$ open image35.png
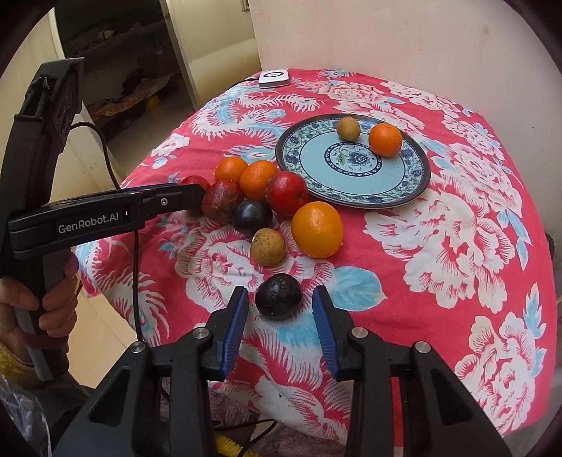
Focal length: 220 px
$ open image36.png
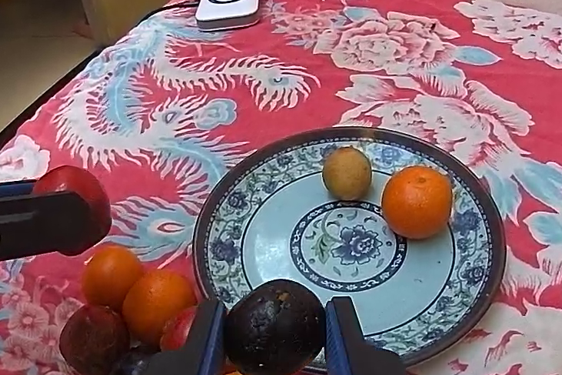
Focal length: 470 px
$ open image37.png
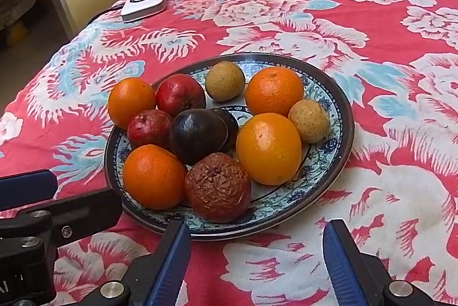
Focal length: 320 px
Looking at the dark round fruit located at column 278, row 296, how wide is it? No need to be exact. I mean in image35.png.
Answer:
3cm
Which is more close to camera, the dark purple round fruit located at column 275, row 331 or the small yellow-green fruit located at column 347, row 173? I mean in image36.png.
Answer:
The dark purple round fruit
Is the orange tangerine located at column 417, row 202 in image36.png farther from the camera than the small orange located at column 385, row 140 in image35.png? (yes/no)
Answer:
Yes
